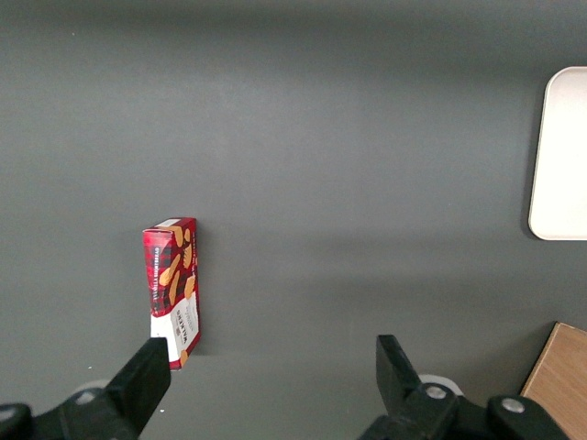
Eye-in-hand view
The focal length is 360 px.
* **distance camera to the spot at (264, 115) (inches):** 20.4
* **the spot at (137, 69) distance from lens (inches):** 19.9
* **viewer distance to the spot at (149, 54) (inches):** 19.8
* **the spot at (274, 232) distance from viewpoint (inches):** 21.5
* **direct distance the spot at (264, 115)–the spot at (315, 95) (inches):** 3.1
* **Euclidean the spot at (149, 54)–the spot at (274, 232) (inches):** 12.3
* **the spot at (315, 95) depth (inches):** 20.2
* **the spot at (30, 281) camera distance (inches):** 21.7
